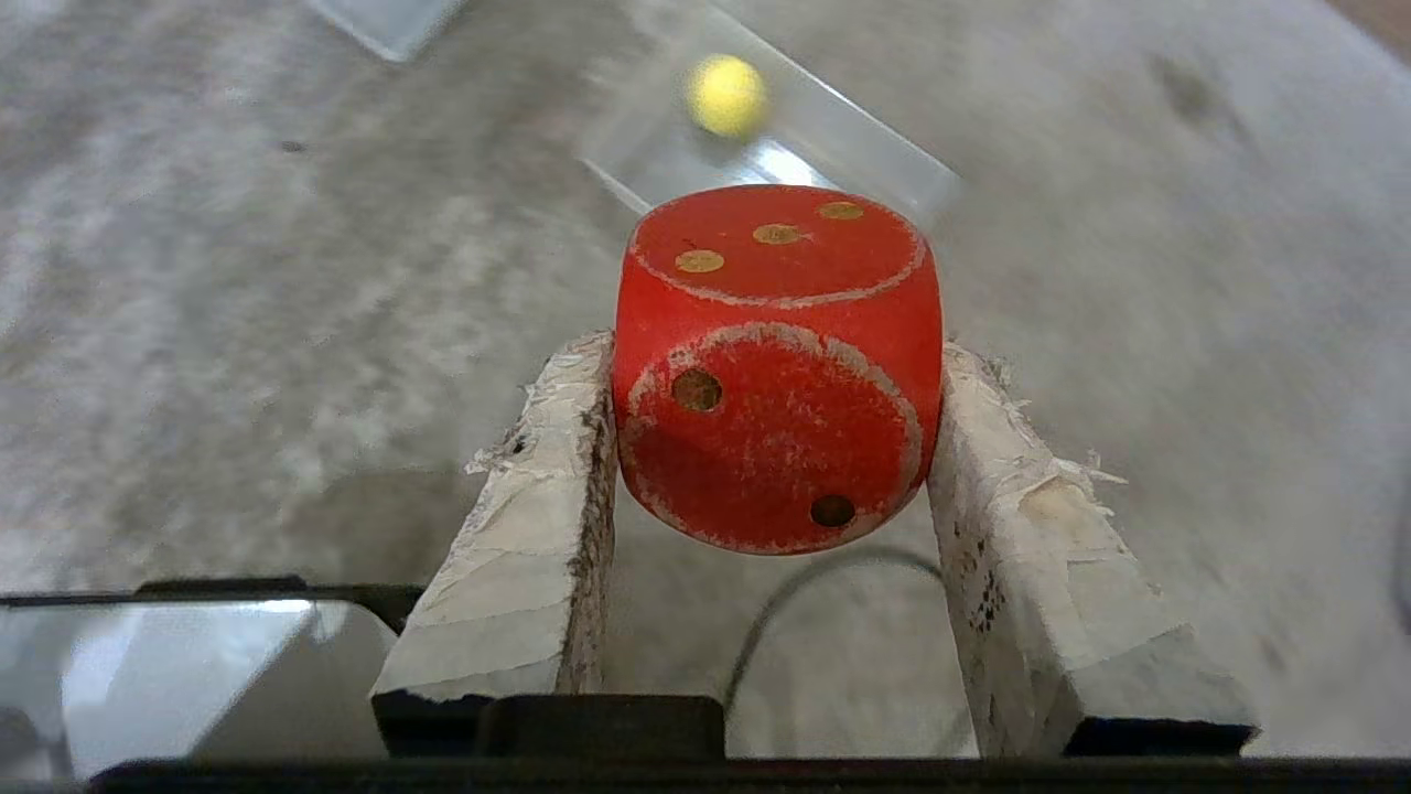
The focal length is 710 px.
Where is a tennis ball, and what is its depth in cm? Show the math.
Position in the image: (728, 97)
Endpoints: (688, 90), (768, 103)
Span in pixels = √((768 - 688)² + (103 - 90)²) = 81 px
Real span ≈ 7.2 cm
Depth = focal length · real span / span in pixels = 710 · 7.2 / 81 = 63.1 cm
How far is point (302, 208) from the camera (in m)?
0.688
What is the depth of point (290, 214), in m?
0.688
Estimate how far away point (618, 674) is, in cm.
60.1
